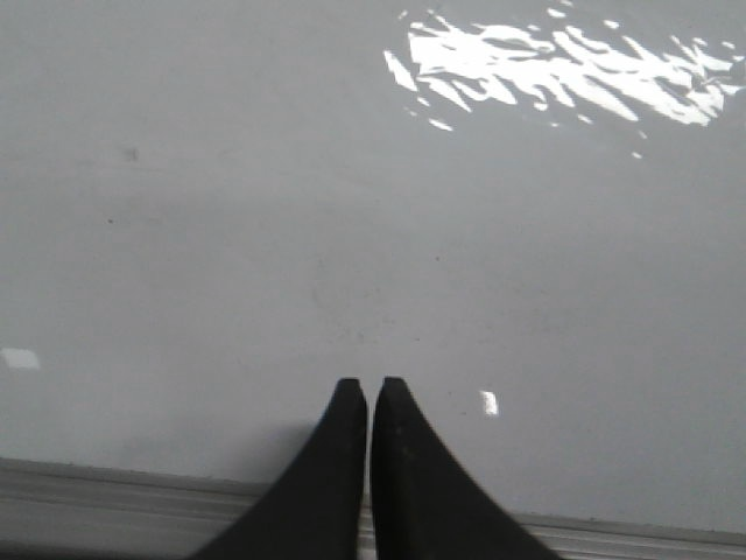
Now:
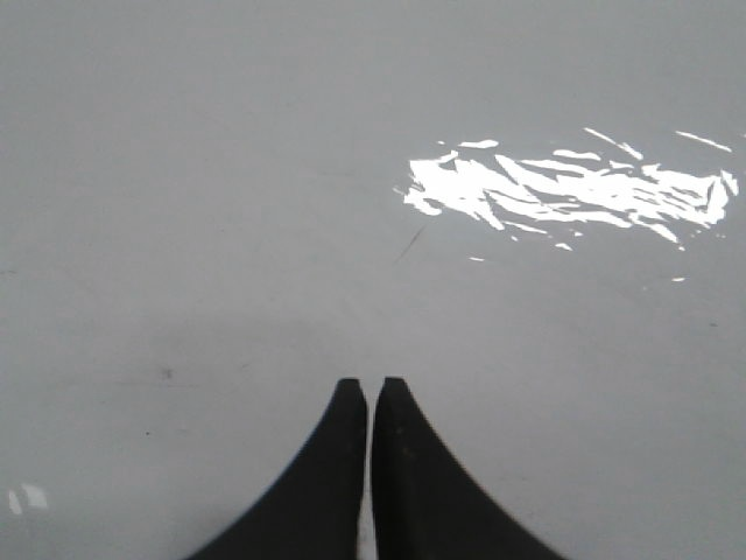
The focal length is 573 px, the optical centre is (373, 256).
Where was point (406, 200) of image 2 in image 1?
out of view
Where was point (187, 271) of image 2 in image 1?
[150, 39]
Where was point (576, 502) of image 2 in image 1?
[595, 321]
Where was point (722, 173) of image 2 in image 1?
out of view
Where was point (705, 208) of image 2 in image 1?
out of view
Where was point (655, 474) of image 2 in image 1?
[687, 296]
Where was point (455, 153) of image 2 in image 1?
out of view
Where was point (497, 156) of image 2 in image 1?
out of view
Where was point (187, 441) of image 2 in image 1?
[157, 240]
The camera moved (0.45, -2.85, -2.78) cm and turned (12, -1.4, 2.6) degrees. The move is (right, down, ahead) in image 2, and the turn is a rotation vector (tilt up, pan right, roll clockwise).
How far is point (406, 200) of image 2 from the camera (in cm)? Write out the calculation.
In image 1: out of view, so can't triangulate
Estimated depth ~ 21.1 cm
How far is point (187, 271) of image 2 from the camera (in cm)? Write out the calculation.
In image 1: (150, 39)
Lens distortion: small
Without the rotation = (150, 39) rotated by (-12, 1.4, -2.6) degrees = (171, 178)
Shift in y = 178 - 271 = -93 px
Pixels from centre = 178 - 256 = -78 px
Depth = (focal length * move down - pixels from centre * move ahead) / shift = (573 * (-2.85) - (-78) * (-2.78)) / (-93) = (-1633.05 - 216.84) / (-93) = -1849.89 / (-93) = 19.9 cm
